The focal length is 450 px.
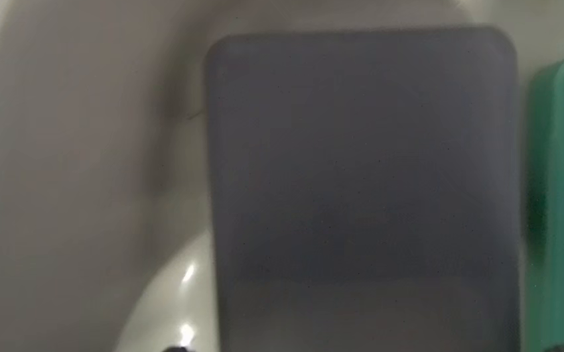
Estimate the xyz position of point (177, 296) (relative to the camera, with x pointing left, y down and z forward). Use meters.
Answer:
(0.027, 0.031, 0.138)

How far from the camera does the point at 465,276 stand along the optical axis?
8.9 centimetres

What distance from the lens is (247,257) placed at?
0.320ft

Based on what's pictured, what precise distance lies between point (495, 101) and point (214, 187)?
6.0cm

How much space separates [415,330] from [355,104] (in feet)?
0.15

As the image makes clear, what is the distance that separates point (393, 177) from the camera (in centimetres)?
8.9

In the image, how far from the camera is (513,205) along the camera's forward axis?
86mm

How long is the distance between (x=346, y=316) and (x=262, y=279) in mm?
19

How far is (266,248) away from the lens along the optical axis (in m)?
0.10

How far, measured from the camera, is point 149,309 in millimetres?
136

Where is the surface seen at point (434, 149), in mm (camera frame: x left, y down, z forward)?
(-31, -5, 87)

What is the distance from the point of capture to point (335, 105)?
90 millimetres

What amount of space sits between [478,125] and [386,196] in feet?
0.08

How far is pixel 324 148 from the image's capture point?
91mm

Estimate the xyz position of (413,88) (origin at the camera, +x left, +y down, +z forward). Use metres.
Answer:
(-0.027, -0.017, 0.087)

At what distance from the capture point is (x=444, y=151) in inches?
3.43

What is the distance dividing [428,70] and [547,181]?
0.03 metres
